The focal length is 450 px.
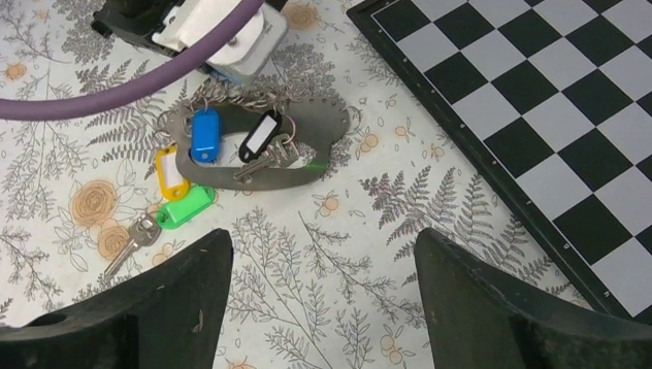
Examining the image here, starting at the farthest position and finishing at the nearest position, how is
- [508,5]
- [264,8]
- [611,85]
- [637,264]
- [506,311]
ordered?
[508,5], [611,85], [637,264], [264,8], [506,311]

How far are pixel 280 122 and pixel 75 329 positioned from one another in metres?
0.289

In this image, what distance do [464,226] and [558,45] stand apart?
6.25 inches

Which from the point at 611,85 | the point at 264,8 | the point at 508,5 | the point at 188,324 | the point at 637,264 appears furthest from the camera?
the point at 508,5

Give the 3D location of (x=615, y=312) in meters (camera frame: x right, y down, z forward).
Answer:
(0.175, 0.078, 0.267)

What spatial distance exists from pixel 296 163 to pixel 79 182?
182 millimetres

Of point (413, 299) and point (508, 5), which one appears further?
point (508, 5)

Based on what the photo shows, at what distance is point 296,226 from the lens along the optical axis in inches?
13.08

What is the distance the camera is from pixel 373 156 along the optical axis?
0.346 meters

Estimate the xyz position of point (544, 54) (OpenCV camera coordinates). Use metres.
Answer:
(0.166, -0.099, 0.338)

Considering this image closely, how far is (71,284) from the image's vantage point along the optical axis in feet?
1.099

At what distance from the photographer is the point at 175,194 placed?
349mm

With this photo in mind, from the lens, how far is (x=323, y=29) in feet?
1.300

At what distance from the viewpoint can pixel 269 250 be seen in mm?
328

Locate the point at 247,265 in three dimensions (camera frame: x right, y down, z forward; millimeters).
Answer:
(-58, 59, 325)

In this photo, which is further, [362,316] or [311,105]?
[311,105]

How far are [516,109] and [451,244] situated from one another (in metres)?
0.236

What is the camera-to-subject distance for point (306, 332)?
304 millimetres

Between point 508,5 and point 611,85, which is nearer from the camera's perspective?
point 611,85

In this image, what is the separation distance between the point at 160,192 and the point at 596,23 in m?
0.366

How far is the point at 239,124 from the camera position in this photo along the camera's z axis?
36.8cm

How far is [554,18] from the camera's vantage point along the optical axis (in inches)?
13.71

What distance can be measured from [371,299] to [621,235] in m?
0.166
